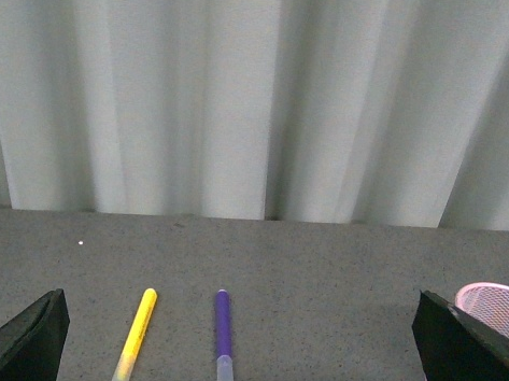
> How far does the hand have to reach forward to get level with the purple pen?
9.4 inches.
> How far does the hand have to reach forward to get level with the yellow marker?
9.4 inches.
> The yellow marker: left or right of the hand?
Left for the yellow marker.
